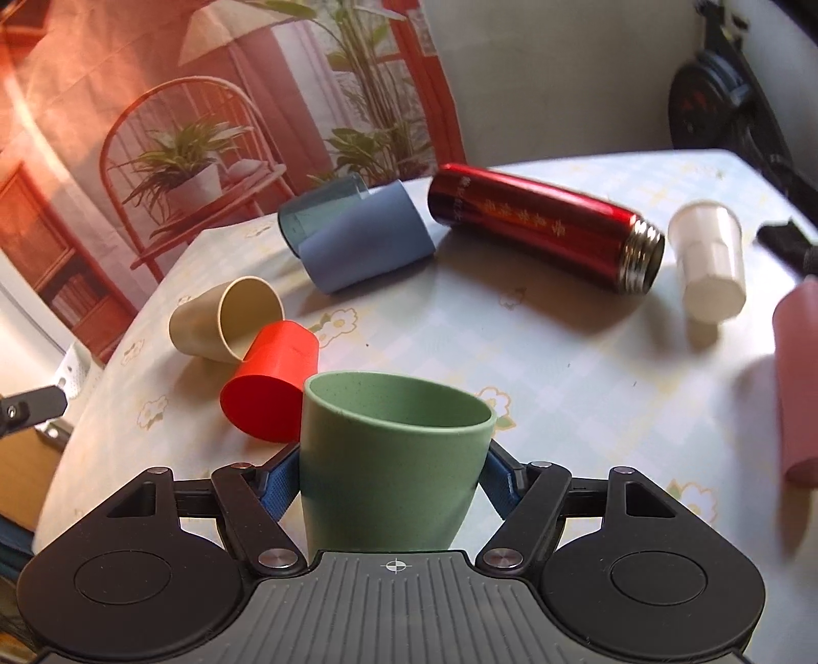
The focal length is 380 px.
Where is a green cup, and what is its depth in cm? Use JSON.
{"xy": [388, 459], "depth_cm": 9.4}
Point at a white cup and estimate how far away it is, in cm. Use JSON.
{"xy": [707, 262], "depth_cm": 17.6}
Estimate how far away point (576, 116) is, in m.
1.057
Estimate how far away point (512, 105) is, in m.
1.089
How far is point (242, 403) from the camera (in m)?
0.231
